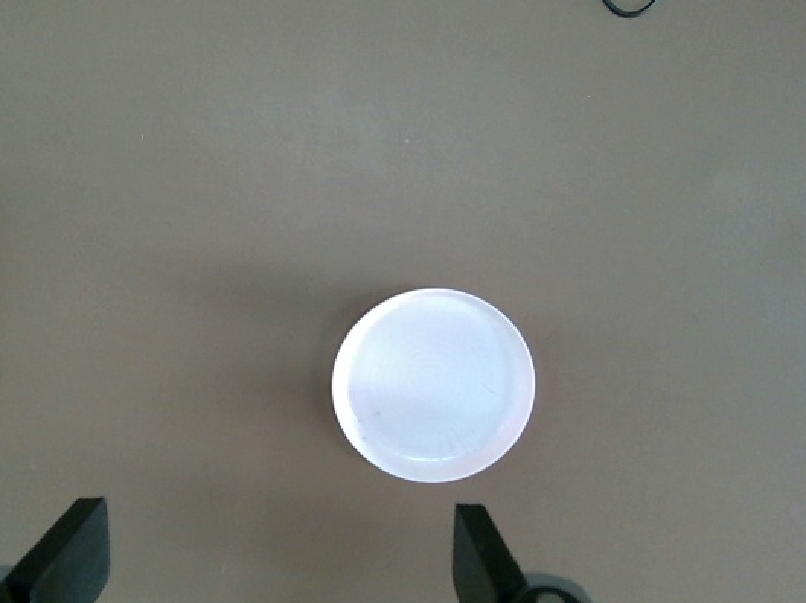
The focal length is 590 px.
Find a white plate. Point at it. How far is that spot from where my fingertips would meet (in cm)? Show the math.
Where the fingertips would meet: pixel (286, 516), depth ≈ 16.4 cm
White plate: pixel (434, 369), depth ≈ 55.3 cm
Forward = object depth − fingertip depth = 55.3 − 16.4 = 38.9 cm
Right of the fingertips ≈ 11.3 cm
Down from the fingertips ≈ 0.3 cm
Distance = √(forward² + right² + down²) = √(38.9² + 11.3² + 0.3²) = 40.5 cm
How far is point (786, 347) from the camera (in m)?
0.535
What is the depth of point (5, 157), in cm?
55.2
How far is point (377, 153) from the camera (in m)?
0.530
